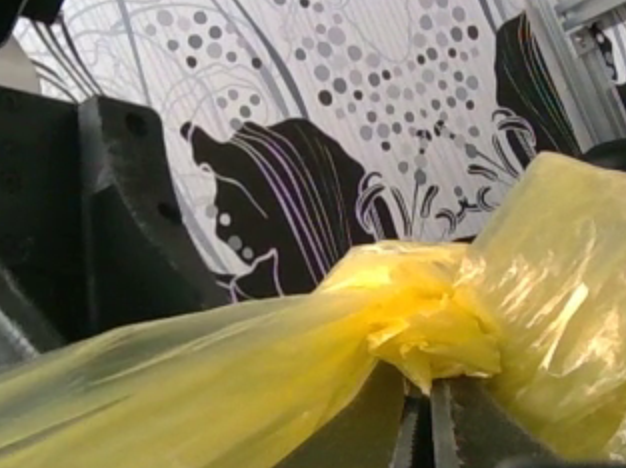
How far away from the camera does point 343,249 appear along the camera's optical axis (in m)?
0.772

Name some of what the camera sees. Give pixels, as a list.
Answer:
- knot (421, 311)

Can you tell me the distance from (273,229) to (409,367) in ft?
2.089

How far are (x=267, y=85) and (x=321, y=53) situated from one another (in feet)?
0.210

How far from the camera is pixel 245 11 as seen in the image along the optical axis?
0.747 m

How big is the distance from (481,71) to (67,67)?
0.405 meters

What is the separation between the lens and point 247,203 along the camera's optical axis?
746 millimetres

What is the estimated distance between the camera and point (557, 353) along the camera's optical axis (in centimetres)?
12.3

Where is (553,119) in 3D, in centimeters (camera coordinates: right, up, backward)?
(26.7, 12.8, -84.3)

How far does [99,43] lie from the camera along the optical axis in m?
0.710

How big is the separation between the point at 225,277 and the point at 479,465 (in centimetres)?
66.6

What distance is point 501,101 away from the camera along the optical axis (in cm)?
82.5

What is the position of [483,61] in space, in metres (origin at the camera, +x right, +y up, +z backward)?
(0.182, 0.185, -0.818)

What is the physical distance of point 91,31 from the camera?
2.326 feet

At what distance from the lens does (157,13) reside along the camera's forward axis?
72.5 centimetres
